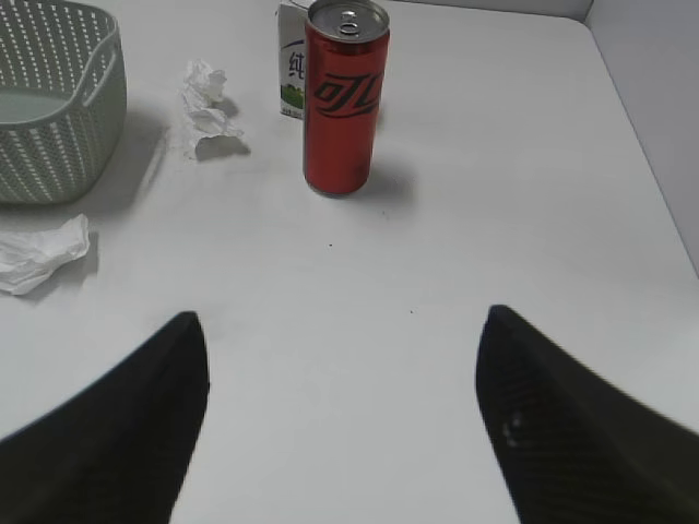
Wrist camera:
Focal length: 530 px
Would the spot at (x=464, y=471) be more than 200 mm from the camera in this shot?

Yes.

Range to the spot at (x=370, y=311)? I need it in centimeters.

36.5 cm.

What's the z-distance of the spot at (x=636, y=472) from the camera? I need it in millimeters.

63 mm.

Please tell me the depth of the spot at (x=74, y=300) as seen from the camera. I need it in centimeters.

35.7 cm.

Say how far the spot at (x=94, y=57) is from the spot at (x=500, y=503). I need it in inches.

14.9 in.

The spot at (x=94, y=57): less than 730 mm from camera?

Yes.

